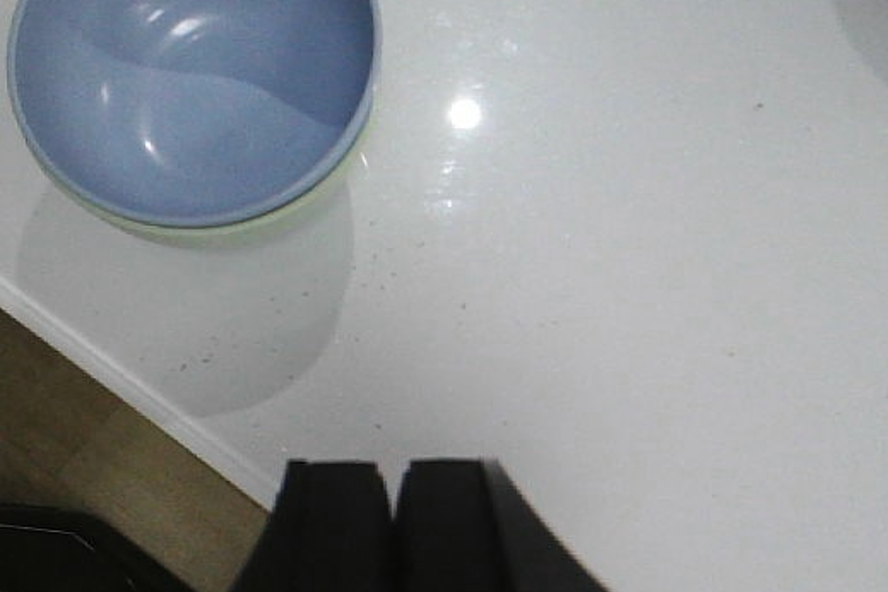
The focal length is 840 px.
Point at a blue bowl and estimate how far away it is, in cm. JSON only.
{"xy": [194, 57], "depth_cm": 35.6}
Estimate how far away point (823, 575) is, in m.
0.313
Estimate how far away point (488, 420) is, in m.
0.329
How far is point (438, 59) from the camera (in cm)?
38.7
